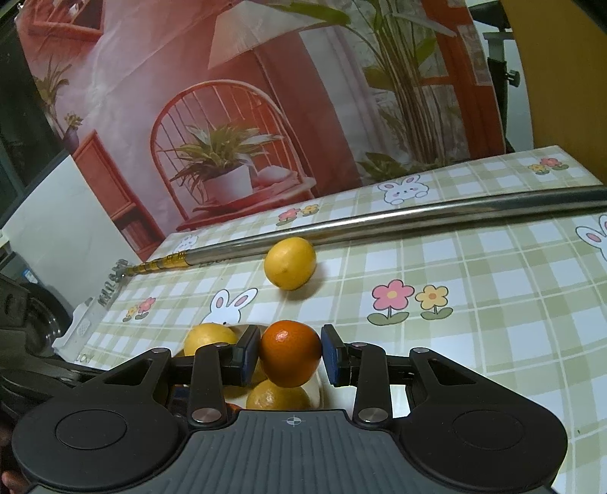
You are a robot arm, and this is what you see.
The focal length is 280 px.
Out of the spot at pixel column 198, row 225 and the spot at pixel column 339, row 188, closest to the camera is the spot at pixel column 339, row 188.
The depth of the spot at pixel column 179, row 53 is fifty centimetres.
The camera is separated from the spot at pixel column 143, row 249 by ninety-four centimetres.
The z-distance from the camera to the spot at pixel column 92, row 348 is forty-three centimetres.
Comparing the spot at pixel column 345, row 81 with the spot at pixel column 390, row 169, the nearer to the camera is the spot at pixel column 345, row 81.
